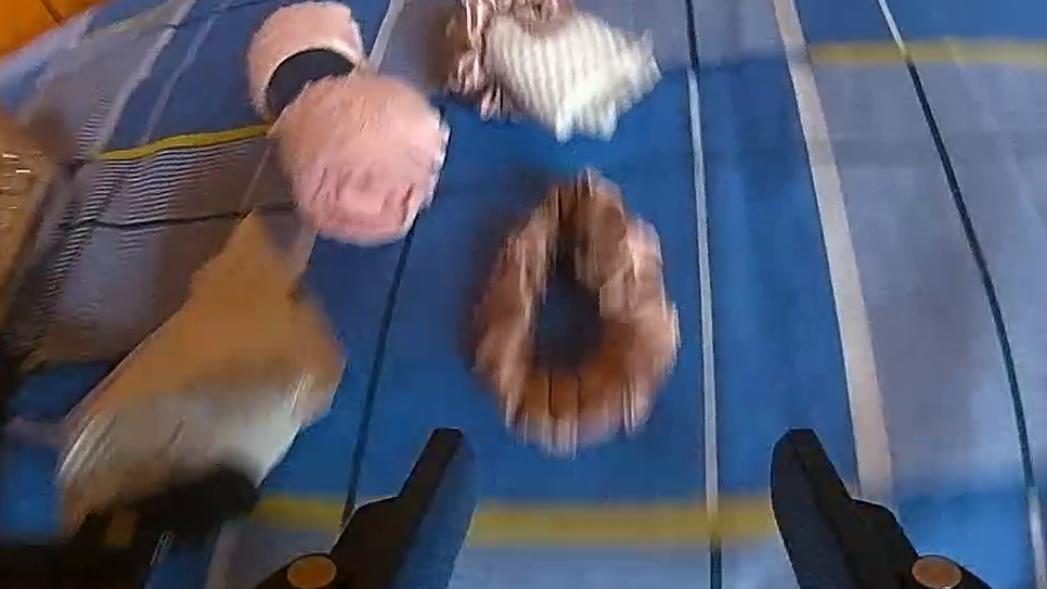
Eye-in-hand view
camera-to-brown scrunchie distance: 18.2 centimeters.
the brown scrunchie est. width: 5.3 centimeters.
